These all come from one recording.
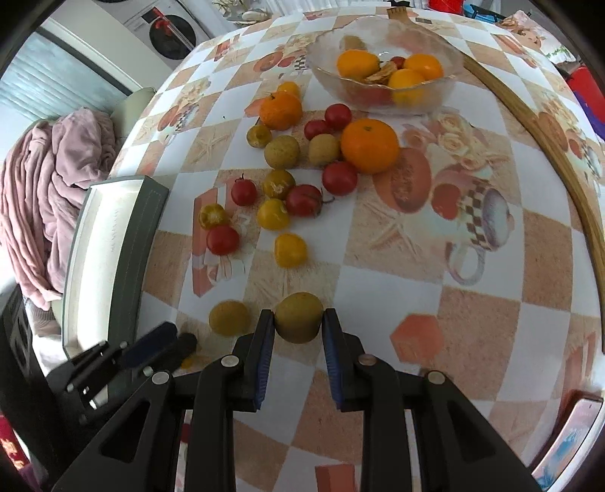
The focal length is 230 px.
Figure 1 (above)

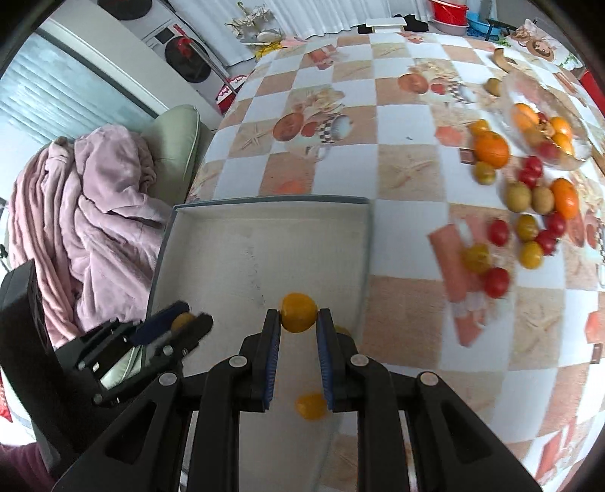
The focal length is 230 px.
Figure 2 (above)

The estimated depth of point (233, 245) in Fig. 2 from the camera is 22.7cm.
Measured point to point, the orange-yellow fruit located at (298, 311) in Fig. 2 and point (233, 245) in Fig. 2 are 13.3cm apart.
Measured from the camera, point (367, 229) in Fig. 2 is 14.9cm away.
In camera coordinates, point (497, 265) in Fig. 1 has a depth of 10.6cm.
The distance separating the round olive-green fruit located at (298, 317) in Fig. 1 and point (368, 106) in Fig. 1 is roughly 15.3cm.
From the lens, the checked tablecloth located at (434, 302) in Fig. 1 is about 11.8cm away.
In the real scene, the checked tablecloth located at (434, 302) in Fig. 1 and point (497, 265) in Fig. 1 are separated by 5.2cm, point to point.
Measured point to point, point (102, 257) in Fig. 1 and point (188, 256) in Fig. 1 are 19.0cm apart.
